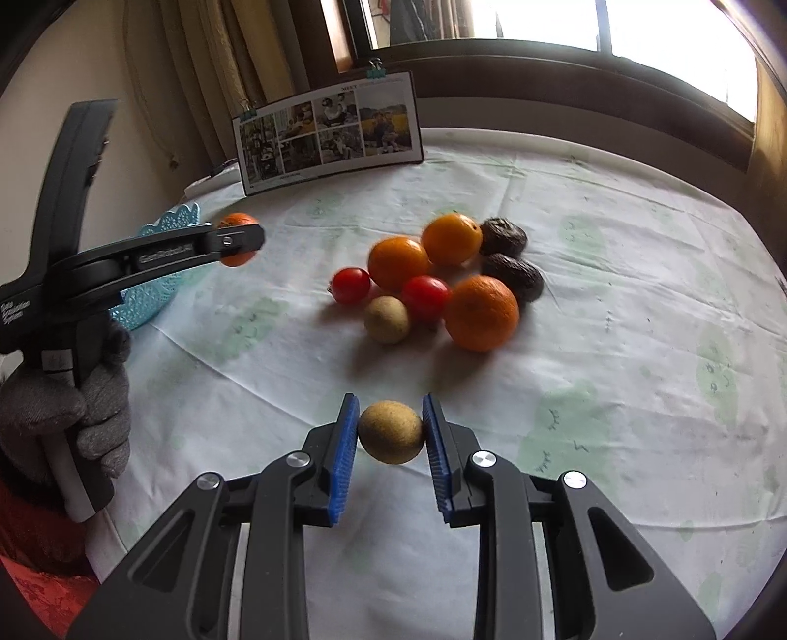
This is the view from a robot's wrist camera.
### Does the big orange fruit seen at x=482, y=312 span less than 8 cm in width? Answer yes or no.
yes

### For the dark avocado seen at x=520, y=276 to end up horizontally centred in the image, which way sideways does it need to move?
left

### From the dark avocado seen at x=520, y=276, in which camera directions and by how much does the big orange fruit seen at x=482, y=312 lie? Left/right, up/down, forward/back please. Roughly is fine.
3 cm to the left, 2 cm down, 1 cm back

